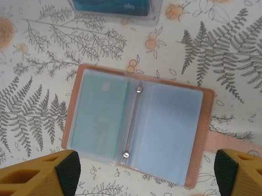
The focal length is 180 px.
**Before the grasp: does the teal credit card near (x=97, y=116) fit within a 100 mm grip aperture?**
yes

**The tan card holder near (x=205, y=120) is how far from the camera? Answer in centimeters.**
approximately 18.8 cm

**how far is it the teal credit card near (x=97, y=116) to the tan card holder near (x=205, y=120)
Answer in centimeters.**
approximately 11.6 cm

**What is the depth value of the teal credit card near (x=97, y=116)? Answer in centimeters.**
approximately 20.3 cm

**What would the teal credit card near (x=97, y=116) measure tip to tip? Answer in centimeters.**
approximately 9.7 cm

